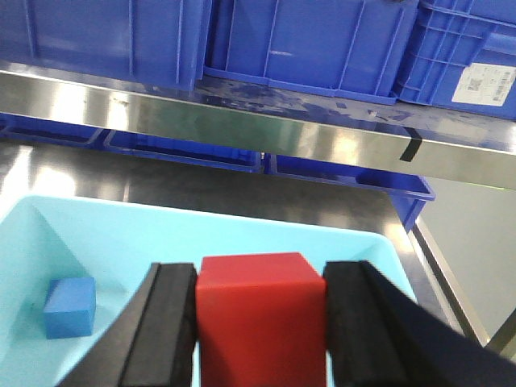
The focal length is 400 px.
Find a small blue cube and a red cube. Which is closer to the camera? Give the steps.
Small blue cube: pixel (68, 310), depth ≈ 31.5 cm
Red cube: pixel (262, 320), depth ≈ 9.7 cm
Comparison: 9.7 < 31.5
Closer: red cube
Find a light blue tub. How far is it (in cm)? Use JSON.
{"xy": [52, 237], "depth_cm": 34.6}
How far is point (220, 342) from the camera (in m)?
0.097
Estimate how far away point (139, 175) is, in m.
0.542
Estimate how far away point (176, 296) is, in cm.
9.1
